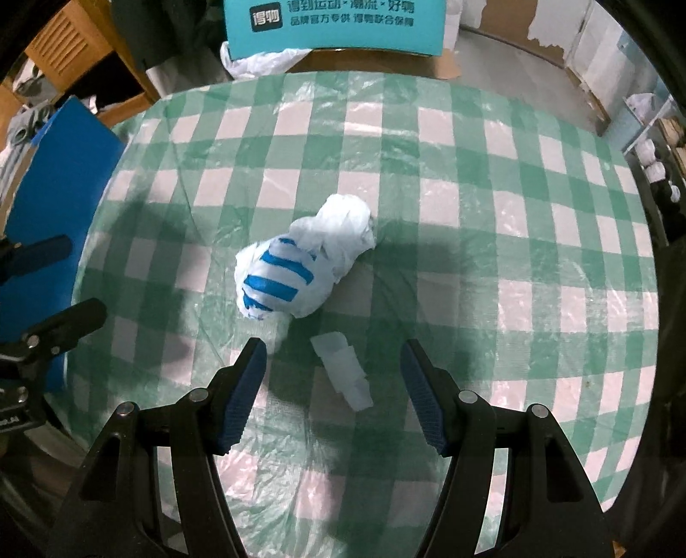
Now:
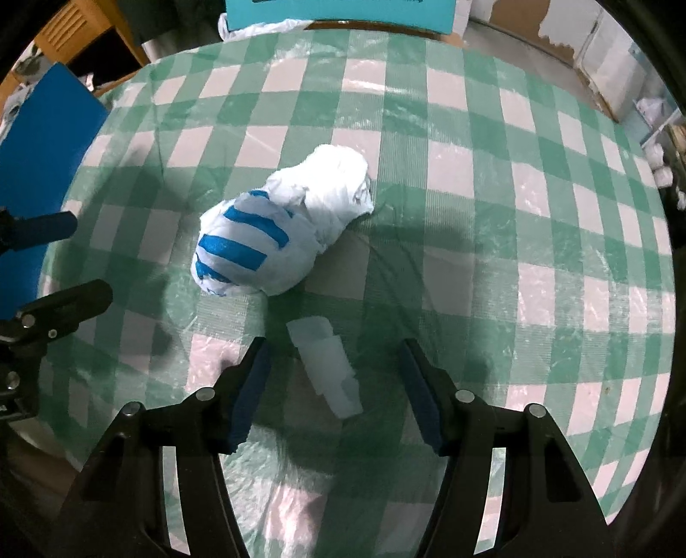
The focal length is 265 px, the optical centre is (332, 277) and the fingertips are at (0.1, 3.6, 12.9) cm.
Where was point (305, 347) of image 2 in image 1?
[326, 356]
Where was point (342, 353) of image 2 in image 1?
[355, 359]
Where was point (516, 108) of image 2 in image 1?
[499, 137]
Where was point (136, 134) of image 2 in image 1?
[159, 172]
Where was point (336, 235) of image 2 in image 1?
[347, 269]
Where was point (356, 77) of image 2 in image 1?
[356, 121]
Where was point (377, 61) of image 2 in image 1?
[374, 103]
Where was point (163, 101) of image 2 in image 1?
[180, 140]
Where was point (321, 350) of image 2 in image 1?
[339, 358]
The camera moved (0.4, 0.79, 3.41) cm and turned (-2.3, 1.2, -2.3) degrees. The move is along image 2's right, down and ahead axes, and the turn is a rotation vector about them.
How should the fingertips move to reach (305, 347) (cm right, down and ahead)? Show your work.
Match in image 1: (326, 356)
Lens distortion: small
Corrected for the turn = (326, 356) rotated by (2.3, -1.2, 2.3) degrees = (318, 344)
Shift in x = 318 - 305 = 13 px
Pixels from centre = 318 - 332 = -14 px
Depth = (focal length * move right - pixels from centre * move ahead) / shift = (265 * 0.4 - (-14) * 3.41) / 13 = (106 - (-47.74)) / 13 = 153.74 / 13 = 11.8 cm
Right of the camera = (x - centre x) * depth / focal length = (305 - 332) * 11.8 / 265 = -1.2 cm
Down from the camera = (y - centre y) * depth / focal length = (347 - 277) * 11.8 / 265 = 3.1 cm
Offset = (right, down, depth) - fingertips = (-1.2, 3.1, 11.8) - (0.1, 3.6, 12.9) = (-1.3, -0.5, -1.1) cm
Between the fingers? yes
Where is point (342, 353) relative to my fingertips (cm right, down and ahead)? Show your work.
Match in image 1: (355, 359)
Lens distortion: small
Corrected for the turn = (355, 359) rotated by (2.3, -1.2, 2.3) degrees = (346, 348)
Shift in y = 348 - 353 = -5 px, too small to triangulate
Estimated depth: about 11.2 cm
Right of the camera = (x - centre x) * depth / focal length = (342 - 332) * 11.2 / 265 = 0.4 cm
Down from the camera = (y - centre y) * depth / focal length = (353 - 277) * 11.2 / 265 = 3.2 cm
Offset = (right, down, depth) - fingertips = (0.4, 3.2, 11.2) - (0.1, 3.6, 12.9) = (0.3, -0.4, -1.7) cm
Between the fingers? yes
